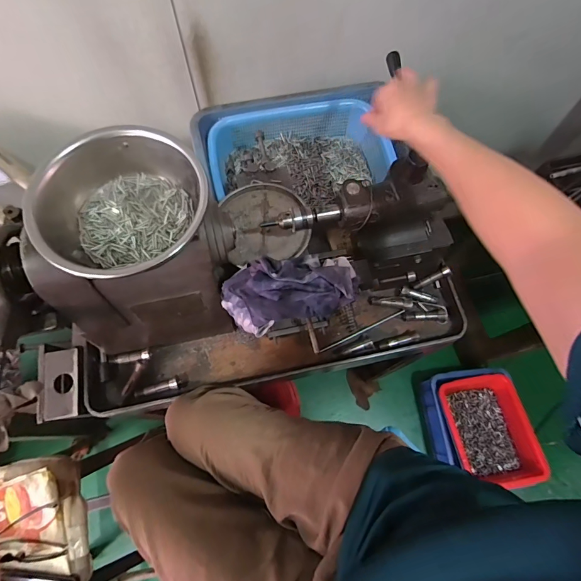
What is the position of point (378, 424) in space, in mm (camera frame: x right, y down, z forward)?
(310, 472, 1267)

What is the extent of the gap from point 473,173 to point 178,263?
0.339 meters

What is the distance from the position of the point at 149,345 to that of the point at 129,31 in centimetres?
56.3

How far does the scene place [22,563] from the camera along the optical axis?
540 mm

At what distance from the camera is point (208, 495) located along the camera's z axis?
1.560ft

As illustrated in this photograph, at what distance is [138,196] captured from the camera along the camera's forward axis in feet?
1.446

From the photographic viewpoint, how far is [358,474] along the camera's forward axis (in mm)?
437

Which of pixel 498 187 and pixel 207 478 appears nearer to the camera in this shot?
pixel 498 187

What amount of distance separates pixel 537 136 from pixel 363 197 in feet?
3.286

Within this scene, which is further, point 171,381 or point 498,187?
point 171,381

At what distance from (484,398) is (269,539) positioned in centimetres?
98.5

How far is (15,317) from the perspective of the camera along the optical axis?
44.3cm

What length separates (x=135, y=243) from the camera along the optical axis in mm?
416

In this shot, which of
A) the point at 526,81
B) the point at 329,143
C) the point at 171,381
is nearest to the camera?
the point at 171,381

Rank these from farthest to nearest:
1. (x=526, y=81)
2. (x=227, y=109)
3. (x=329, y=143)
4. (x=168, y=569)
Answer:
1. (x=526, y=81)
2. (x=329, y=143)
3. (x=227, y=109)
4. (x=168, y=569)

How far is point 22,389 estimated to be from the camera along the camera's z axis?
16.85 inches

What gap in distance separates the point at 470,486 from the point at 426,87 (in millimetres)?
485

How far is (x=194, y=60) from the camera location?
0.715 m

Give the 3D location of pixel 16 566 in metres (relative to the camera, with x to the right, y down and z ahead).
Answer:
(-0.407, 0.409, 0.535)

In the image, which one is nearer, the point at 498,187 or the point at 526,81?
the point at 498,187

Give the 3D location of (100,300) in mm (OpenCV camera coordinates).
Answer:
(-251, 14, 476)

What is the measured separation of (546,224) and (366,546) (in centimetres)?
37.2

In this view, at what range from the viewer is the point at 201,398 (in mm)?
526
